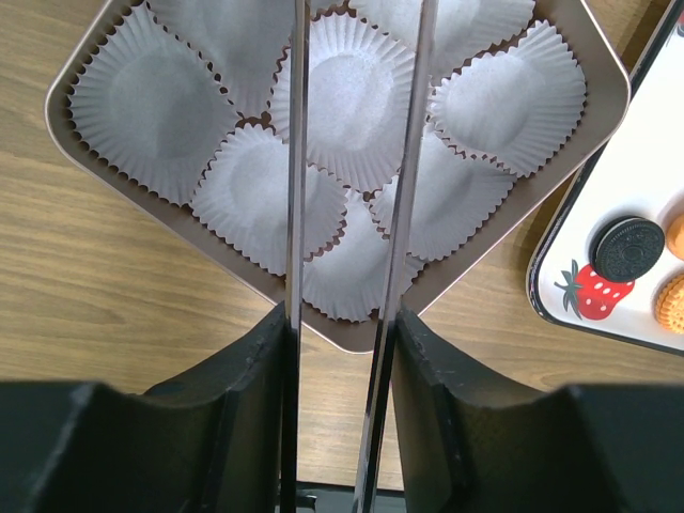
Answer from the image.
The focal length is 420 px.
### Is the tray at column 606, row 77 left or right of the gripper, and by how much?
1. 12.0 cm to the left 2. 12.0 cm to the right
2. 12.0 cm to the right

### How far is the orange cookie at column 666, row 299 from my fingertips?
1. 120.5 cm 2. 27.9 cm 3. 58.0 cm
2. 27.9 cm

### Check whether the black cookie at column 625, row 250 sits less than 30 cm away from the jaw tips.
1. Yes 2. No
1. Yes

